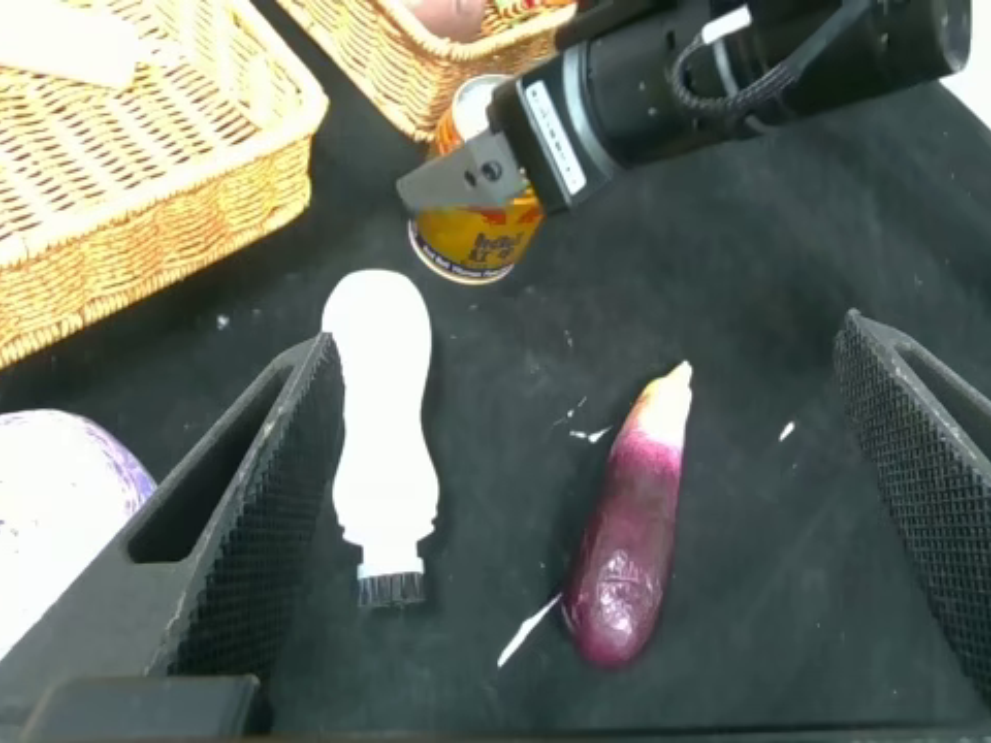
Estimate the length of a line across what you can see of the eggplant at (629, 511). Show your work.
Actual span ≈ 3.5 cm
Endpoints: (598, 502), (674, 524)
Span in the image = √((674 − 598)² + (524 − 502)²) = 79 px
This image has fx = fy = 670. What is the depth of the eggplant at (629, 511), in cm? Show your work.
Depth = focal length × actual span ÷ span in the image = 670 × 3.5 ÷ 79 = 29.7 cm
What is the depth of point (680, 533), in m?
0.338
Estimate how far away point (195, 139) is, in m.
0.334
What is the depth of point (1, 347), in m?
0.258
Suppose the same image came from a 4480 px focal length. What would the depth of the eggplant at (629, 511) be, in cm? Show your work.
Depth = focal length × actual span ÷ span in the image = 4480 × 3.5 ÷ 79 = 198.5 cm
